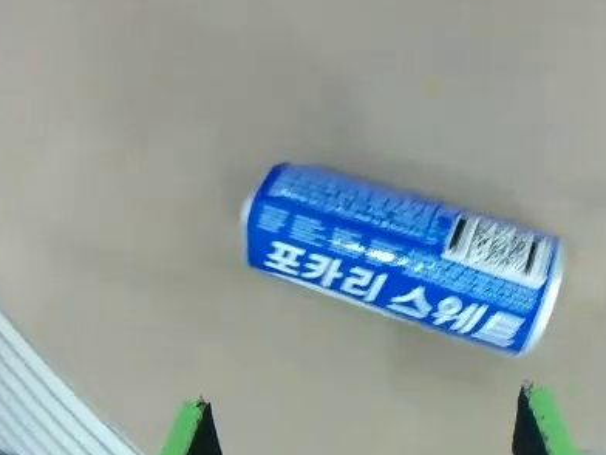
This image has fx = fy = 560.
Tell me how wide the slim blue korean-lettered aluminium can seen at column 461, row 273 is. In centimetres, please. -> 4.9 cm
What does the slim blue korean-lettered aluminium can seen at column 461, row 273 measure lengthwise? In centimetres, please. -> 13.0 cm
